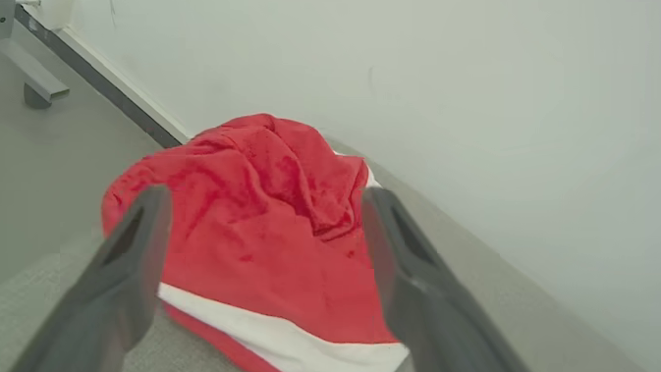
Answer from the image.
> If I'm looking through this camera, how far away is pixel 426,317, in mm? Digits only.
79
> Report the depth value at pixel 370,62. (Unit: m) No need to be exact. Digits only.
0.67
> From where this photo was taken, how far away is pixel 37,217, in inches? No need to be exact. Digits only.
26
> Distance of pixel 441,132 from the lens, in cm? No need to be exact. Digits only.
67
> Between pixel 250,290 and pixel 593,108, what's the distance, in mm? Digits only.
496
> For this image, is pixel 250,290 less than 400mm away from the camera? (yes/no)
Yes.
